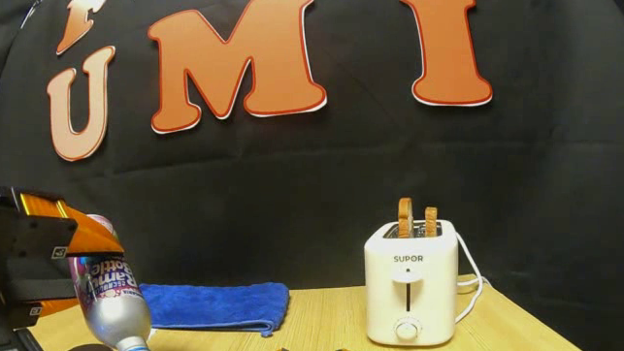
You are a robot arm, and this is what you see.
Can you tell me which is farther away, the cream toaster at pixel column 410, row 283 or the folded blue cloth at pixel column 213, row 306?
The folded blue cloth
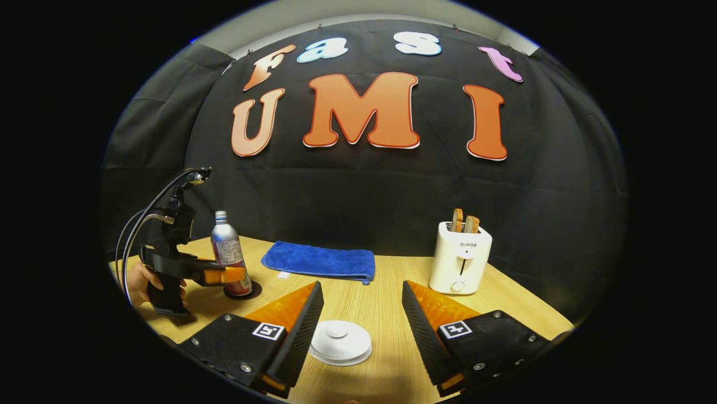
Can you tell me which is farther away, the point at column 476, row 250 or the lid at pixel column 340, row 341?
The point at column 476, row 250
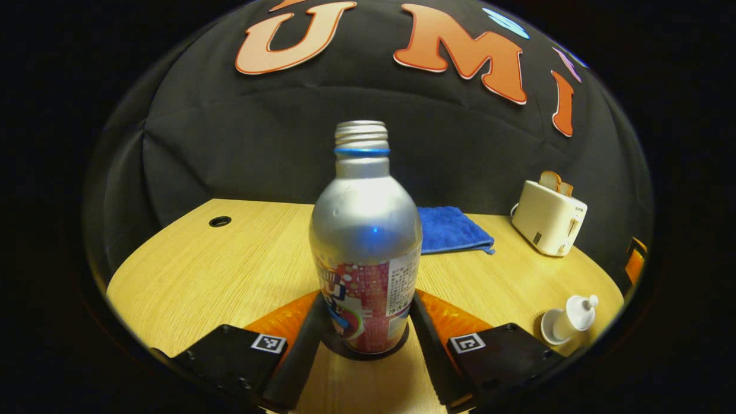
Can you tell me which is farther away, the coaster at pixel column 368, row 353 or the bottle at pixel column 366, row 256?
The coaster
